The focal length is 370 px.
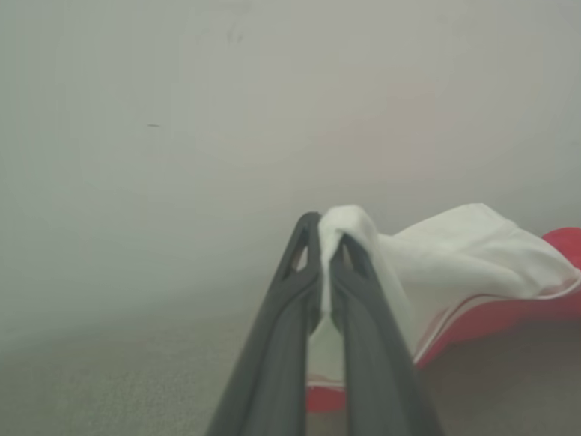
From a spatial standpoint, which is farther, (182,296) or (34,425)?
(182,296)

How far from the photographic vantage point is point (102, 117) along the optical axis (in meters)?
0.452

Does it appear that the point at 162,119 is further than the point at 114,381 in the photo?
Yes

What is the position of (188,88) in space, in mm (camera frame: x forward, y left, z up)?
(444, 120, 154)

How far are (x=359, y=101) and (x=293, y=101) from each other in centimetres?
8.8

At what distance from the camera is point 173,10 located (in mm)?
406

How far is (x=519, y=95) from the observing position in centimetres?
47.9

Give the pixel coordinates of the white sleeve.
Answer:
[459, 255]

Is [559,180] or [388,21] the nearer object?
[388,21]

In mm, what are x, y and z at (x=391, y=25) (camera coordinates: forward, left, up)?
(428, -126, 240)

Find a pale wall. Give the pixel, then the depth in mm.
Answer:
(309, 74), 446 mm

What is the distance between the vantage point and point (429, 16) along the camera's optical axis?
425 mm

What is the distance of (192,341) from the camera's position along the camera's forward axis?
0.365 metres

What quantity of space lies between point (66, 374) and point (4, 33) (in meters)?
0.355

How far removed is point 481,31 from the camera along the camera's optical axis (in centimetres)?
43.7

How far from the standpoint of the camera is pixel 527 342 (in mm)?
301

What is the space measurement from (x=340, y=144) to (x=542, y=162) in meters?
0.337

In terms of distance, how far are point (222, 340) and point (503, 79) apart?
48.8 cm

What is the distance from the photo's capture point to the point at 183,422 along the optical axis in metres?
0.285
